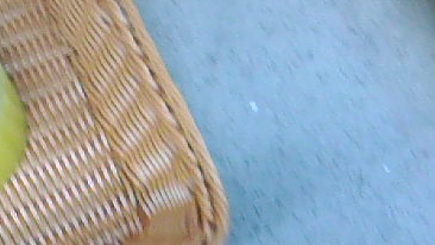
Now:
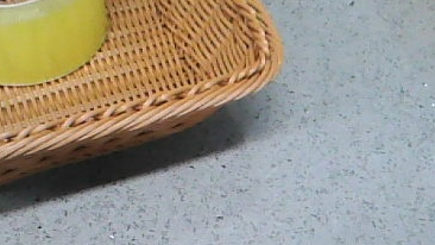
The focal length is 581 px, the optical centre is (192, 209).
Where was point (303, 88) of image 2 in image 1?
[255, 183]
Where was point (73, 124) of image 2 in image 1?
out of view
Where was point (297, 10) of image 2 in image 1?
[246, 67]
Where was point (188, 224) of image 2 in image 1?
out of view
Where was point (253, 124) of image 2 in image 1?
hidden
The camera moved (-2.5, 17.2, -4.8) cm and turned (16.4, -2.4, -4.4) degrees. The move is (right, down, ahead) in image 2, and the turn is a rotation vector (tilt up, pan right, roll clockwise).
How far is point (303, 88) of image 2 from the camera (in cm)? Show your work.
In image 1: (255, 183)
Lens distortion: small
Without the rotation = (255, 183) rotated by (-16.4, 2.4, 4.4) degrees = (277, 358)
Parallax in y = 358 − 88 = 270 px
Pixels from centre = 358 − 209 = 149 px
Depth = (focal length × move down − pixels from centre × move ahead) / parallax = (581 × 17.2 − 149 × (-4.8)) / 270 = (9993.2 − (-715.2)) / 270 = 10708.4 / 270 = 39.7 cm
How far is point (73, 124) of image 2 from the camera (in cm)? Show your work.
In image 1: out of view, so can't triangulate
Depth by eye ≈ 29.5 cm
